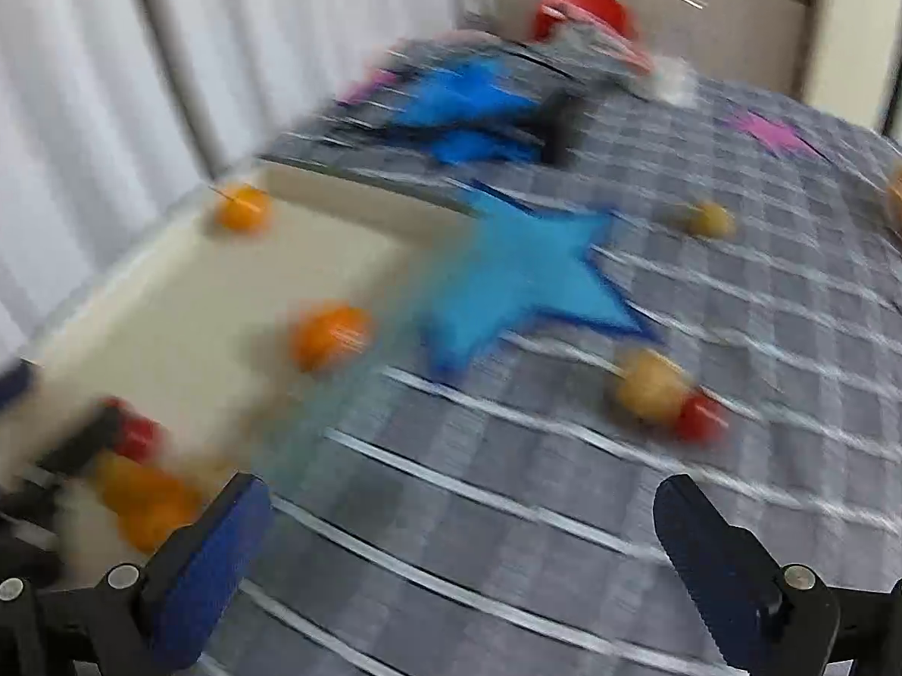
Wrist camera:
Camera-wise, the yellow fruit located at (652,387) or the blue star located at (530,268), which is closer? yellow fruit
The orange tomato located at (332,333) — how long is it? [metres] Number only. 0.035
